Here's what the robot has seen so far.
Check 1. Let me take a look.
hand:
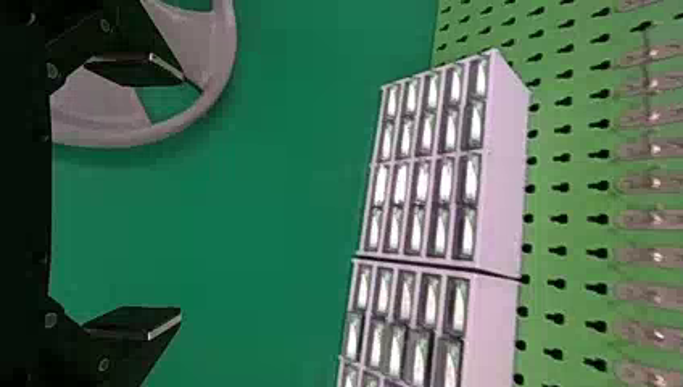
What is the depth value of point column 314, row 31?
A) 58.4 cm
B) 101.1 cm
A
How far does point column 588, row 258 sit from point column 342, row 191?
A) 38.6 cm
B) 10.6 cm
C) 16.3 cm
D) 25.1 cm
A
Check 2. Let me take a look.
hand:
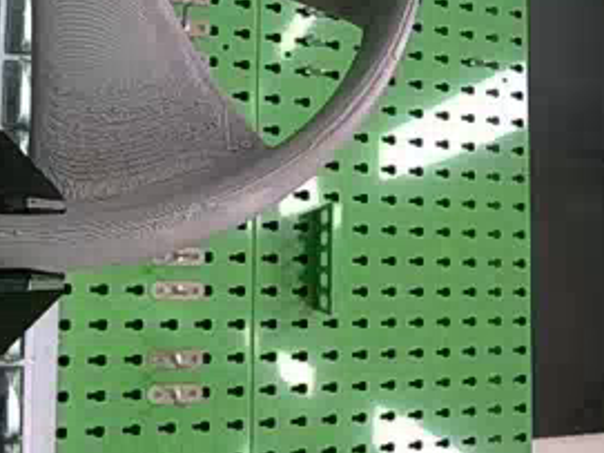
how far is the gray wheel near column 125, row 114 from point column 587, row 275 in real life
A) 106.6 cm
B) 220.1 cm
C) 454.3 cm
A
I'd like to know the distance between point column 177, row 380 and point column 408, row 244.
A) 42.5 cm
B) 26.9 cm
A
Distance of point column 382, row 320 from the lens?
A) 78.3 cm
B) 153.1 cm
A
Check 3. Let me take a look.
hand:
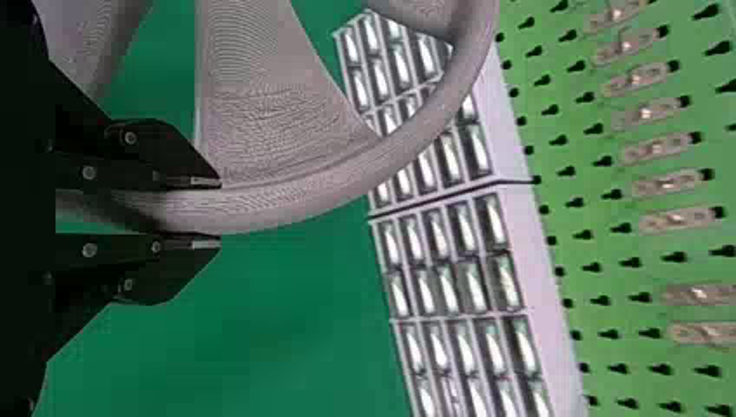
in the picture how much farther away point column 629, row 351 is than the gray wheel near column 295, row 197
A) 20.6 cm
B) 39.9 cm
B
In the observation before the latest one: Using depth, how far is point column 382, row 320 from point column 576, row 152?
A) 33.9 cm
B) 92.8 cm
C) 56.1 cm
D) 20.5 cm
C
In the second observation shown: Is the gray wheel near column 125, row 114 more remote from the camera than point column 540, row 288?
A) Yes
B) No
B
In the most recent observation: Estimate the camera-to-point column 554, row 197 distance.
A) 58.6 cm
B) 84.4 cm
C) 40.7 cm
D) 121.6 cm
A
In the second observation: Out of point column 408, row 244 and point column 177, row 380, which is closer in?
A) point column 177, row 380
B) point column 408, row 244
A
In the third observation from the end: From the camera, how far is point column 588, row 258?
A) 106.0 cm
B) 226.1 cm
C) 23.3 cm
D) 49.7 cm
D
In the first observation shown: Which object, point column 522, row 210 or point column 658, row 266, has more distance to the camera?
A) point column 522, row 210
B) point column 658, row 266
A
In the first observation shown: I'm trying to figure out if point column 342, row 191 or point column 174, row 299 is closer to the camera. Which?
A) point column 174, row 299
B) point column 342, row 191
A
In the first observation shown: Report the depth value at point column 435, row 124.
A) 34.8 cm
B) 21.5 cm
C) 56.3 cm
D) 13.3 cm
C
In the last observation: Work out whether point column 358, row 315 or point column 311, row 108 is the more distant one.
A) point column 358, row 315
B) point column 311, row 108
A
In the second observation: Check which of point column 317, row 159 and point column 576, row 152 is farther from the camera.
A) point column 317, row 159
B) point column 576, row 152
B
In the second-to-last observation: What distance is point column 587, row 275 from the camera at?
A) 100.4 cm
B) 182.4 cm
A
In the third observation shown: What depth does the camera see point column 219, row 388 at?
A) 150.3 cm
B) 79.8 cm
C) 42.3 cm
C
